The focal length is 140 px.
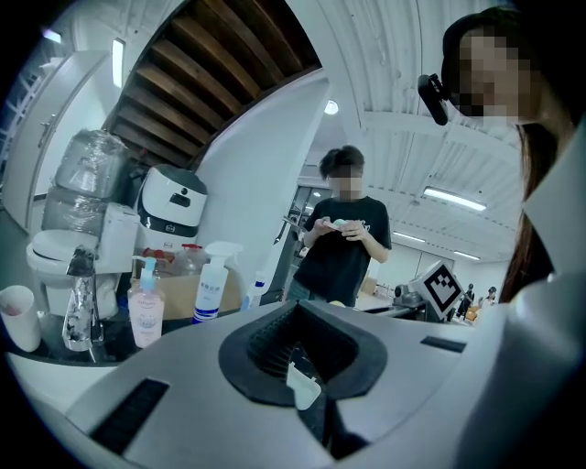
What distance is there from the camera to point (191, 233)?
3.423 feet

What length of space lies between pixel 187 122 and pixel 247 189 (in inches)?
52.26

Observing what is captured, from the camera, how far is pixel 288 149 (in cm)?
91.4

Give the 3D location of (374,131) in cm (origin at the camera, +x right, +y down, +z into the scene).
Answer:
(112.4, -143.8, 152.6)

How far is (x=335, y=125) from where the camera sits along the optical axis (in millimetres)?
2624

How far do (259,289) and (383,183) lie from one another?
3.247 metres

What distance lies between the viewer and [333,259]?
673 millimetres

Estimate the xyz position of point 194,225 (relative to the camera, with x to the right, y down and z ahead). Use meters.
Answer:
(-0.876, -0.066, 1.062)

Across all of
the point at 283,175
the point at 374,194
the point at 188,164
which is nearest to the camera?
the point at 283,175

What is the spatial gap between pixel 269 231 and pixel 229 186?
69.7 cm

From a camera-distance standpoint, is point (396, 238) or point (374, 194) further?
point (396, 238)

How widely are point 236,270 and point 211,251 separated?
685mm

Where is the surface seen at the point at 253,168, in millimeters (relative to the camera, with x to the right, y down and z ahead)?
(-340, -541, 1059)

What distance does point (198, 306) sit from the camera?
266mm

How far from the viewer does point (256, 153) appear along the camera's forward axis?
1.089m

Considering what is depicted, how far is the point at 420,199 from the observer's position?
7.807ft

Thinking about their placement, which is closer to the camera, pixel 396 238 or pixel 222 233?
pixel 222 233

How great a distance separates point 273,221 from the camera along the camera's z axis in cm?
84.6

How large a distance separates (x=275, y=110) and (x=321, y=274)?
162.4 centimetres

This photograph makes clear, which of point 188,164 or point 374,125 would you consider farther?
point 188,164

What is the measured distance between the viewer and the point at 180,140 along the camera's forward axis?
129.7 centimetres

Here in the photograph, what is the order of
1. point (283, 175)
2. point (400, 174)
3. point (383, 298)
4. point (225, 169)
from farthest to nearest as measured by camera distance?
point (383, 298) → point (400, 174) → point (225, 169) → point (283, 175)

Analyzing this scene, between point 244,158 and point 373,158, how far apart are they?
2162mm
